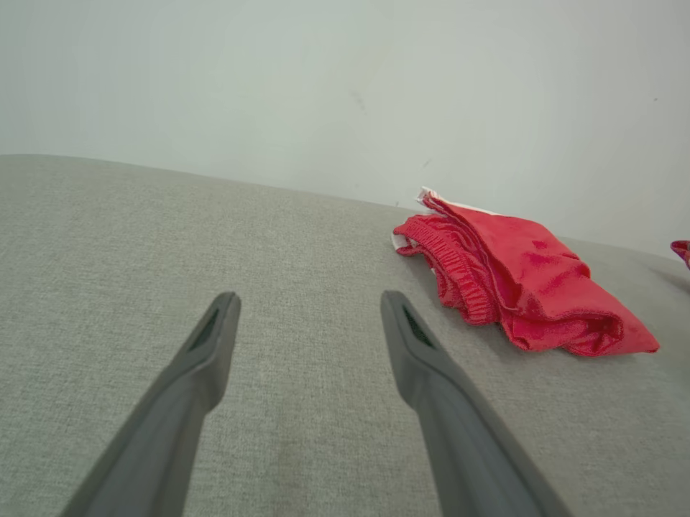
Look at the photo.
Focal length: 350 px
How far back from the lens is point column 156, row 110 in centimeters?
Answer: About 56.4cm.
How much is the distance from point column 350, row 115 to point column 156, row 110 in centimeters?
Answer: About 33.7cm.
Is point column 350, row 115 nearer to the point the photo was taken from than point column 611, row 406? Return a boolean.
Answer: False
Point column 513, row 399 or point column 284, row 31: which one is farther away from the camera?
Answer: Point column 284, row 31.
